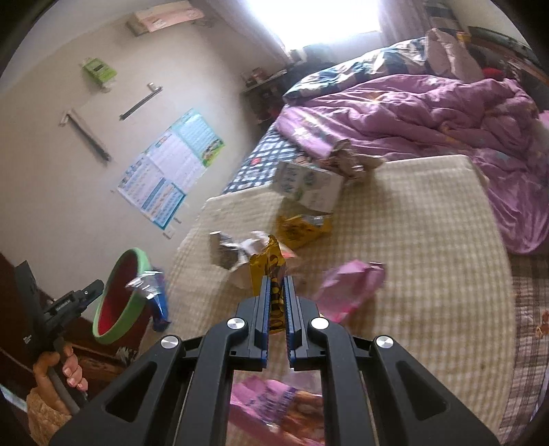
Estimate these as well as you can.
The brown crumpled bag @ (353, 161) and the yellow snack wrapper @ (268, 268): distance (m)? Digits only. 0.220
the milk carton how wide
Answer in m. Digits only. 0.053
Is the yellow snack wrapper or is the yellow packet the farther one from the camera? yellow packet
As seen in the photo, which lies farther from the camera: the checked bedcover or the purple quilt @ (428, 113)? purple quilt
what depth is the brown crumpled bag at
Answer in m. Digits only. 0.272
